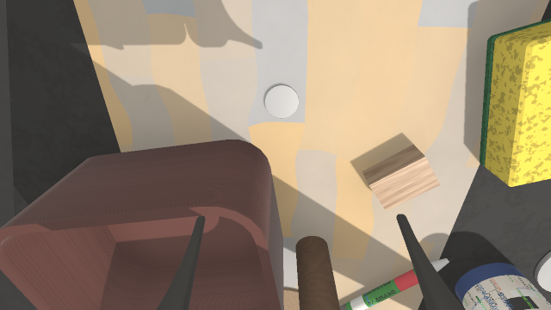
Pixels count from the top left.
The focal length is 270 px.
### How much further along its pointing direction must the tool tip go to reach the level of the marker in millimetres? Digits only.
36

### How much further along its pointing direction must the tool tip go to reach the level of the coin seen at [281, 101] in millimetres? Digits only.
104

### How much further along its pointing direction must the tool tip go to reach the level of the cylinder in millimetres? Digits only.
23

### How much further along its pointing direction must the tool tip go to reach the level of the bin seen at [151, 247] in millimetres? Digits only.
63

### How much further along its pointing direction must the tool tip go to reach the level of the block seen at [401, 177] in millimetres? Digits only.
70

### How much further along its pointing direction must the tool tip go to reach the level of point [479, 160] in millimetres? Digits only.
88

